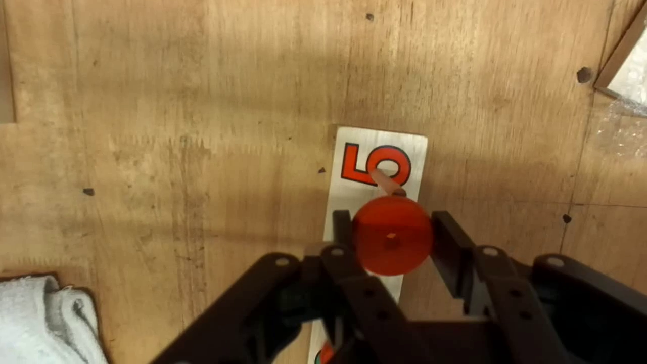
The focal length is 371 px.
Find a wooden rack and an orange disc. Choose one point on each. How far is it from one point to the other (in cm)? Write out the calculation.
Wooden rack: at (349, 196), depth ≈ 23.1 cm
Orange disc: at (392, 217), depth ≈ 16.0 cm
Offset in the image plane ≈ 1.5 cm
Depth offset = 23.1 − 16.0 = 7.1 cm
Distance = √(offset in the image plane² + depth offset²) = √(1.5² + 7.1²) = 7.3 cm
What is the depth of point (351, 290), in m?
0.098
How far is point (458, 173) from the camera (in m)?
0.232
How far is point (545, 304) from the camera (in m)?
0.115
